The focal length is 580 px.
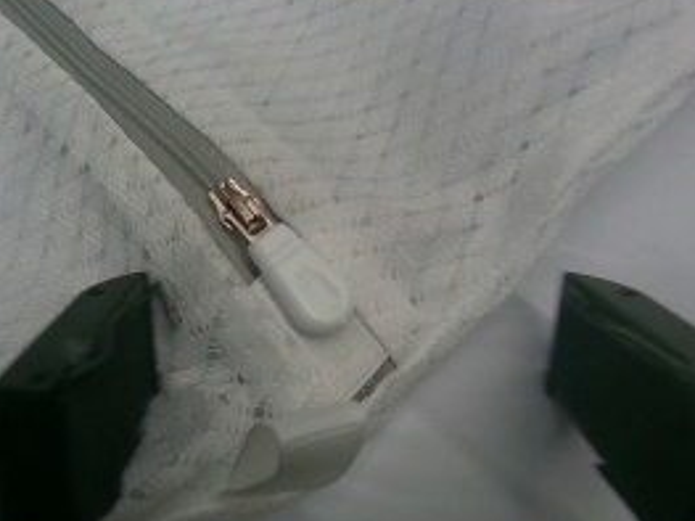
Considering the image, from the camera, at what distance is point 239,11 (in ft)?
0.429

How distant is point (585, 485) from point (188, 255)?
8.6cm

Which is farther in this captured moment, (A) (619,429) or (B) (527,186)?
(B) (527,186)

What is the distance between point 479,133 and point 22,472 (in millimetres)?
99

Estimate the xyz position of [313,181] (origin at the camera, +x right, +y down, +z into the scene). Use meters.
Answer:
(-0.007, -0.015, 0.111)

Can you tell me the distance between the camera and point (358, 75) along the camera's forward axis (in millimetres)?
126

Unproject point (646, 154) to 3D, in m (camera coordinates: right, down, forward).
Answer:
(0.059, -0.021, 0.120)

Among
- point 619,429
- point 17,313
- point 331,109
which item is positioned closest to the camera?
point 619,429

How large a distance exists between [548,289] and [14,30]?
123mm

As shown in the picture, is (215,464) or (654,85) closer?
(215,464)

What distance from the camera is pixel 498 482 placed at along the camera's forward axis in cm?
11.1

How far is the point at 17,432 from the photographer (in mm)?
62

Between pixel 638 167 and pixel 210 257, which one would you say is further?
pixel 638 167

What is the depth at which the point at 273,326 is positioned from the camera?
0.315ft

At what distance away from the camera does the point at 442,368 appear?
3.95 inches

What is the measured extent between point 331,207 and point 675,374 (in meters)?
0.062

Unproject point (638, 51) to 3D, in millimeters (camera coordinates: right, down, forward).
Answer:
(62, -45, 130)

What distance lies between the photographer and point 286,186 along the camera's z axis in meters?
0.109

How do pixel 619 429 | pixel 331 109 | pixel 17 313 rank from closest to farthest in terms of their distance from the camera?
pixel 619 429 → pixel 17 313 → pixel 331 109

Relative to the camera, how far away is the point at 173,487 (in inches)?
3.44

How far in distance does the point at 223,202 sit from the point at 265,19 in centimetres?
5.2

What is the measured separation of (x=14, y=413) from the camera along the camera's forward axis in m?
0.061
